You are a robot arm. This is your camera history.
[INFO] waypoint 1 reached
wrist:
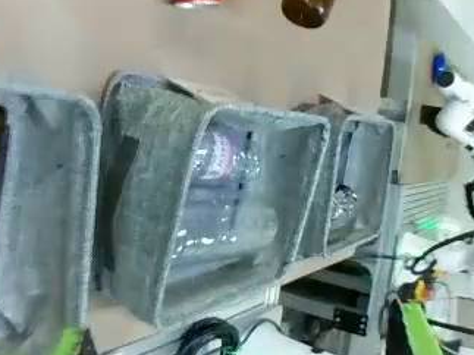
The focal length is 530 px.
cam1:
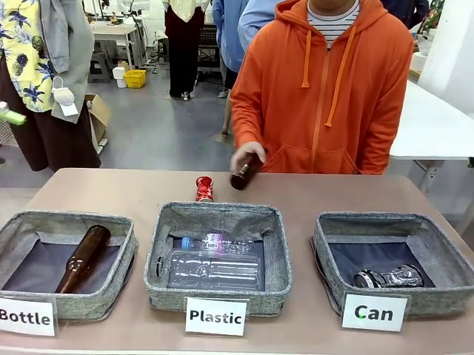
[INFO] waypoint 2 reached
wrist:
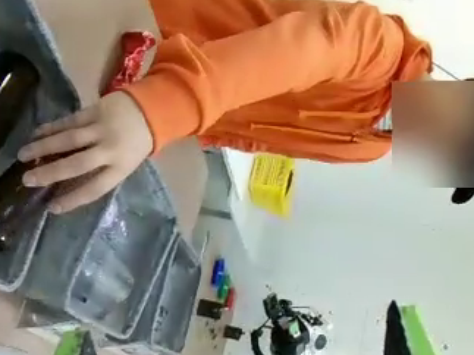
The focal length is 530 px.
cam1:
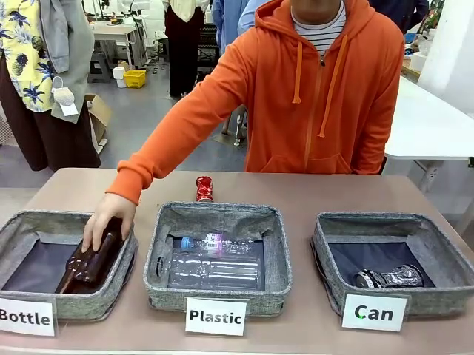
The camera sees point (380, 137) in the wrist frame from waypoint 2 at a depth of 1175 millimetres.
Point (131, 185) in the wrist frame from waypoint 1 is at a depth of 455 millimetres.
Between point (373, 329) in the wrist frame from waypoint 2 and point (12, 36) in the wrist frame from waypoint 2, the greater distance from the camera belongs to point (373, 329) in the wrist frame from waypoint 2.
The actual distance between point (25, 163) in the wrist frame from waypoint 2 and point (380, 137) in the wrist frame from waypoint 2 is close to 869 millimetres.
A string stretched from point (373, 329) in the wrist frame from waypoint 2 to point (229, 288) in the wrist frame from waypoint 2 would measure 1414 millimetres.
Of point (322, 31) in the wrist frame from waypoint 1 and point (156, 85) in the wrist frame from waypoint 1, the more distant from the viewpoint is point (322, 31) in the wrist frame from waypoint 1.
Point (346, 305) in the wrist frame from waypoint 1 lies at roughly 2283 millimetres from the camera.
